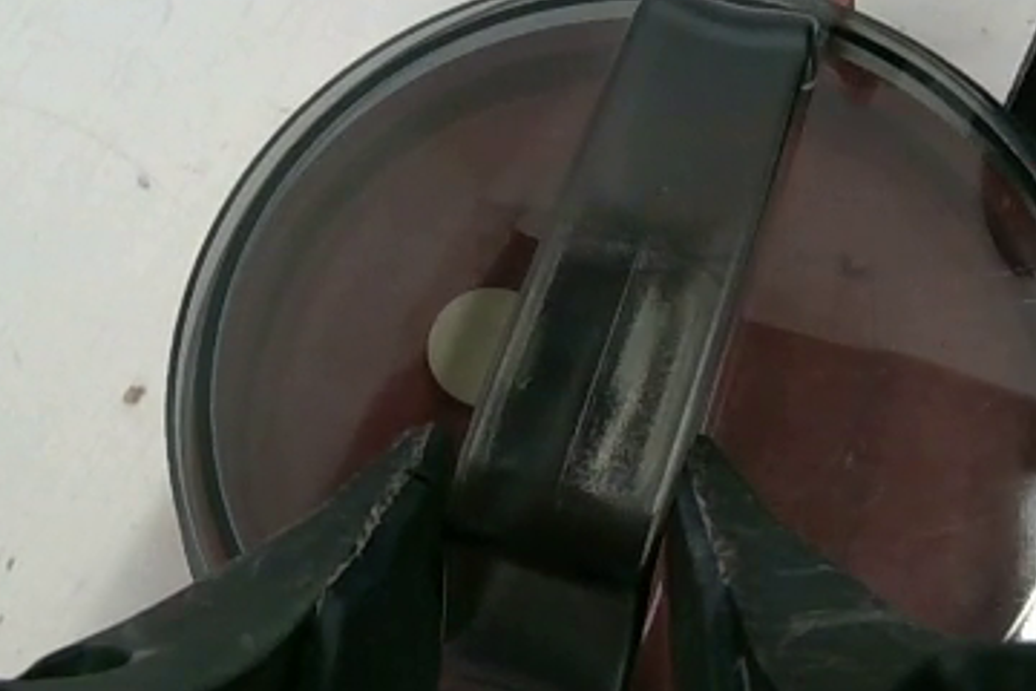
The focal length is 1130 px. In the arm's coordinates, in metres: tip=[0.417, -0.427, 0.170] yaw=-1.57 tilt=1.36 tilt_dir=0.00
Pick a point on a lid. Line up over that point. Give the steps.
Lid: pixel (913, 372)
Where the gripper would land: (559, 460)
Gap right in the image ≈ 0.052 m
Gap up in the image ≈ 0.019 m
Image right, in the arm's axes = (cos(yaw), sin(yaw)) = (cos(-1.57), sin(-1.57)) = (0.001, -1.000)
Image up, in the arm's axes = (-sin(yaw), cos(yaw)) = (1.000, 0.001)
Move = gap right · image right + gap up · image up = 0.052 · (0.001, -1.000) + 0.019 · (1.000, 0.001) = (0.019, -0.052) m
Goal = tip + move = (0.417, -0.427) + (0.019, -0.052) = (0.436, -0.479) m
Distance to move = √(0.019² + (-0.052)²) = 0.055 m
Lined up before moving (within 0.02 m)? 0.055 ≥ 0.02, so no
